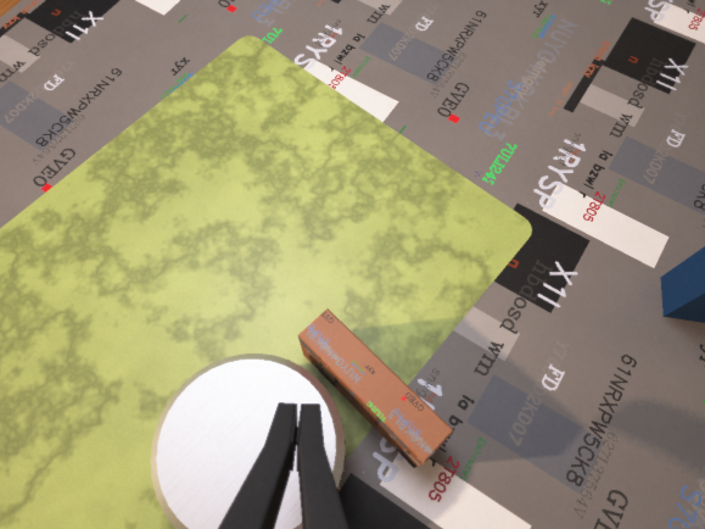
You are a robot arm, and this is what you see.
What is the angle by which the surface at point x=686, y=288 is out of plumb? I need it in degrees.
0
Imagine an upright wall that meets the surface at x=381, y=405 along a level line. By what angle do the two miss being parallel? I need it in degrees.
89
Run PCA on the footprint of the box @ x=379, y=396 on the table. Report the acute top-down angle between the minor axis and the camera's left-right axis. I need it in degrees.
46
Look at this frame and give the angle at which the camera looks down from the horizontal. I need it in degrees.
65
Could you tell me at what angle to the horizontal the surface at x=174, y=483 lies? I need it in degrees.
0
